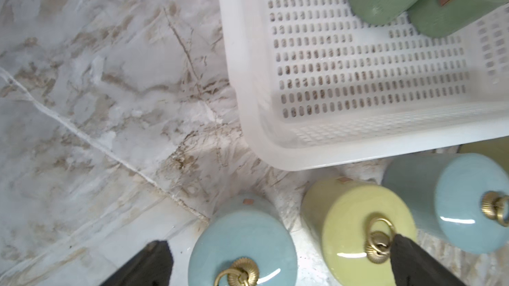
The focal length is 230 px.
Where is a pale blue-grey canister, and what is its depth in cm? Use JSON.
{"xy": [457, 192], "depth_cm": 18.8}
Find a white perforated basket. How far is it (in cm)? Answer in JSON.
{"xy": [350, 91], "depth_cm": 28.2}
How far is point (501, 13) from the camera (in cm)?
27.3
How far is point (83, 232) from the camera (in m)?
0.228
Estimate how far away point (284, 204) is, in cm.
25.6
